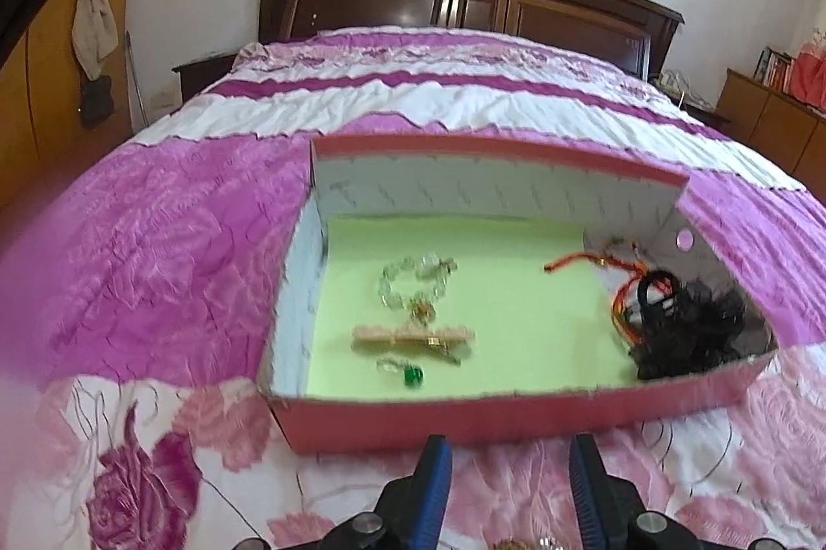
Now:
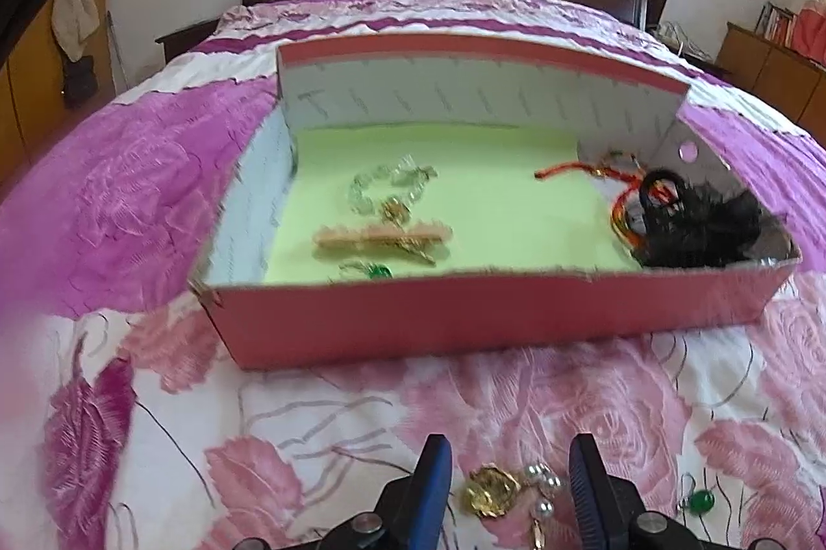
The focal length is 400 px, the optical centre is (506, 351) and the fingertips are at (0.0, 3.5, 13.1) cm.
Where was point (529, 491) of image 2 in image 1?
out of view
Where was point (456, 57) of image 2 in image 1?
[476, 156]
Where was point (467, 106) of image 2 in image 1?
[484, 201]
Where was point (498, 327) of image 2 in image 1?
[516, 428]
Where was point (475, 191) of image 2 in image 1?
[492, 286]
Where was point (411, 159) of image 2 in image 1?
[434, 255]
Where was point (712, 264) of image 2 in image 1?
[696, 368]
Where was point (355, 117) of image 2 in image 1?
[382, 207]
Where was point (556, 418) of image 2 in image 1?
[561, 498]
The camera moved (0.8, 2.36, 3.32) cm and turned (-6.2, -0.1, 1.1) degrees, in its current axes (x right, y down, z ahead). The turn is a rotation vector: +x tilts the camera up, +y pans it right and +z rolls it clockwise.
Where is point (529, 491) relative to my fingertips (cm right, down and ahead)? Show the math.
In image 1: out of view, so can't triangulate
Estimated depth: about 12.7 cm
Right of the camera: about 0.8 cm
Down from the camera: about 4.7 cm
From the fingertips = (right, down, depth) - fingertips = (0.8, 4.7, 12.7) - (0.0, 3.5, 13.1) = (0.8, 1.2, -0.4) cm
Between the fingers? maybe
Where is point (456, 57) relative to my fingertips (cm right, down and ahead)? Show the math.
In image 1: (476, 156)
Lens distortion: too large to triangulate
Estimated depth: about 18.4 cm
Right of the camera: about -2.9 cm
Down from the camera: about -17.0 cm
From the fingertips = (right, down, depth) - fingertips = (-2.9, -17.0, 18.4) - (0.0, 3.5, 13.1) = (-2.9, -20.5, 5.3) cm
Between the fingers? no
